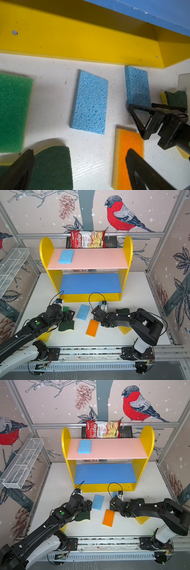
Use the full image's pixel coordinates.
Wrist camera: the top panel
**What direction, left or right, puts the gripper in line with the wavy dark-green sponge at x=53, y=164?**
From what I can see, left.

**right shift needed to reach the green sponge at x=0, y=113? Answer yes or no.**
no

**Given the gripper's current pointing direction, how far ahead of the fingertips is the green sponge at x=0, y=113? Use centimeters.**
About 7 centimeters, forward only.

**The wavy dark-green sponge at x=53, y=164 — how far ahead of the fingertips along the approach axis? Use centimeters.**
Around 4 centimeters forward.

